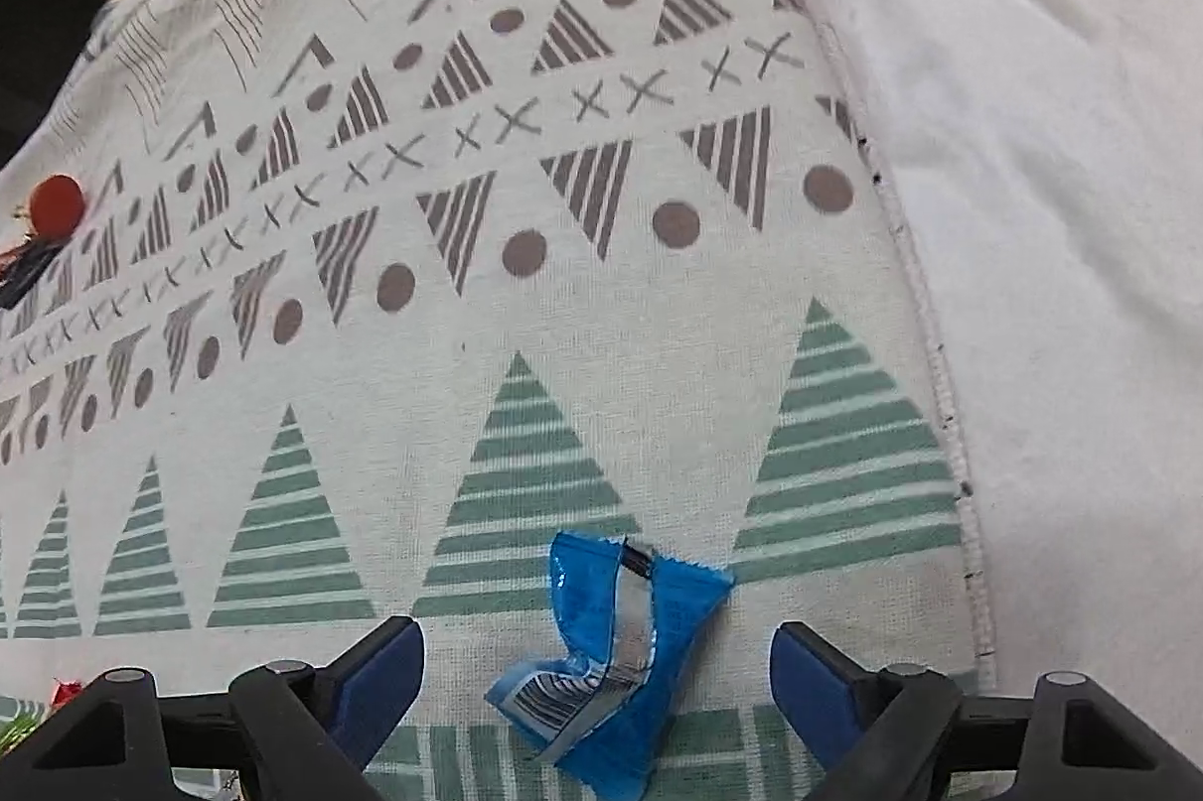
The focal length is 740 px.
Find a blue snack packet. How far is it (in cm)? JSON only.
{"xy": [630, 606], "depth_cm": 17.6}
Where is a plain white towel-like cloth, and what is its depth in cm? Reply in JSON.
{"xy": [1105, 56], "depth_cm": 19.5}
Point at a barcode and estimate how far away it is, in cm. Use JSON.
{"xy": [552, 697], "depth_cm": 15.9}
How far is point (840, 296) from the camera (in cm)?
19.0
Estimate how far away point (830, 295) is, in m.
0.191
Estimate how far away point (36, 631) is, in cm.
26.6
